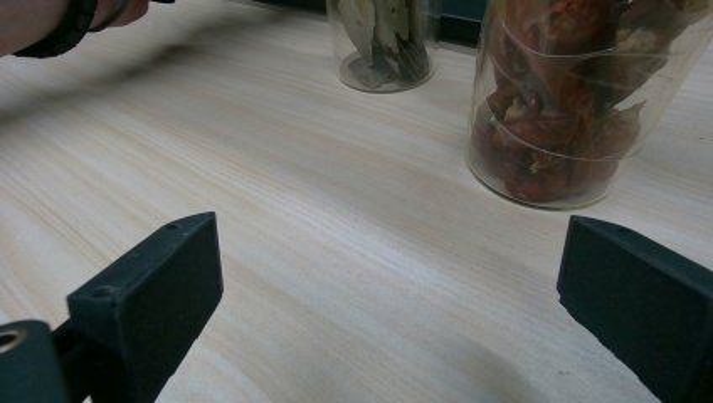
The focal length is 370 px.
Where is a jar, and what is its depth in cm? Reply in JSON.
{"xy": [384, 29], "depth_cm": 19.4}
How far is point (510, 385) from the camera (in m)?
0.11
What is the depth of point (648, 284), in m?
0.07
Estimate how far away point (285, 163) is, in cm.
18.4
